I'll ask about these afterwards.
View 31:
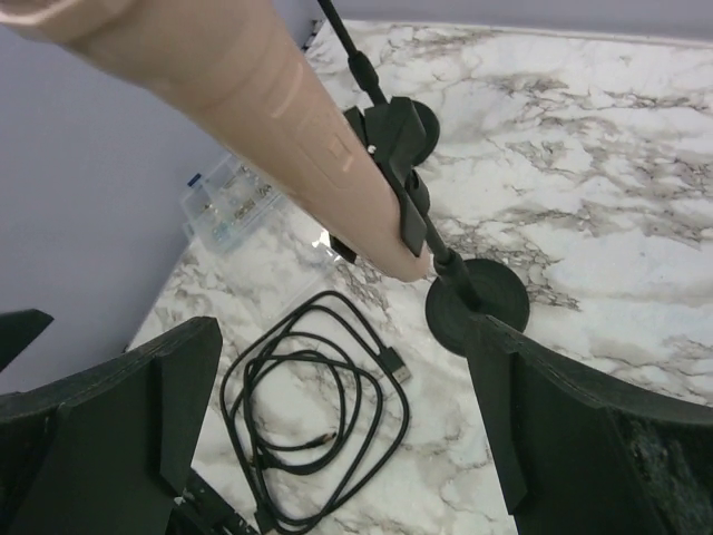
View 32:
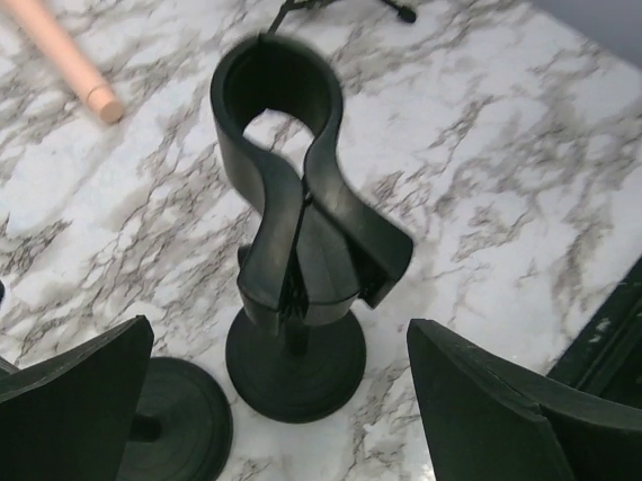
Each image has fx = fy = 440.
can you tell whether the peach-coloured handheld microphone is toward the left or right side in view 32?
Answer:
Left.
